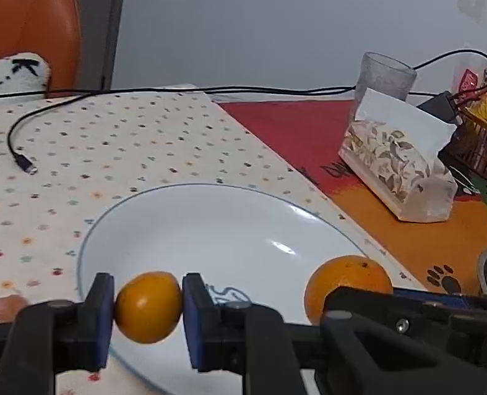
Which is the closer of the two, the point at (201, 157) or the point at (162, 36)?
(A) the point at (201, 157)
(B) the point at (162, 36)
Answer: (A)
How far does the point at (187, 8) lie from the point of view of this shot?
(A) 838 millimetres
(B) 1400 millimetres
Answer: (B)
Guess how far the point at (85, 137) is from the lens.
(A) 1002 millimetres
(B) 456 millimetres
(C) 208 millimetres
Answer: (B)
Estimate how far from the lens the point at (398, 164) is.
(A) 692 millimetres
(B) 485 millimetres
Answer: (B)
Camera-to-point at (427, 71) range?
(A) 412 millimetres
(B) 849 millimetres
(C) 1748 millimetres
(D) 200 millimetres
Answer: (B)
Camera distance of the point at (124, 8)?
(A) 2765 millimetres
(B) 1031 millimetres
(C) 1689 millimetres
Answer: (C)
